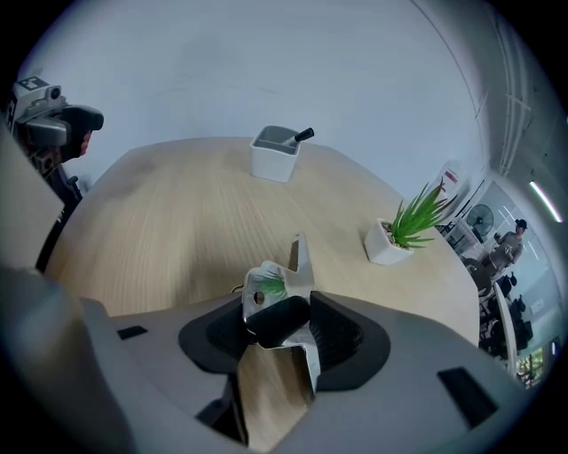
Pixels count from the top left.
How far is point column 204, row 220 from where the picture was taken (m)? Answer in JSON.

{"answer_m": 0.167}

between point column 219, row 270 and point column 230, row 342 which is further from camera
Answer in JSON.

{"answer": "point column 219, row 270"}

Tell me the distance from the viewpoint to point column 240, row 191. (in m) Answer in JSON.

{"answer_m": 0.227}

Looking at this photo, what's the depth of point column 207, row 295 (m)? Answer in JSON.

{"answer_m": 0.108}

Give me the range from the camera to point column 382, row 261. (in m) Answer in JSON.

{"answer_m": 0.171}

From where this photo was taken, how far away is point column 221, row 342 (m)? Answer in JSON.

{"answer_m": 0.062}

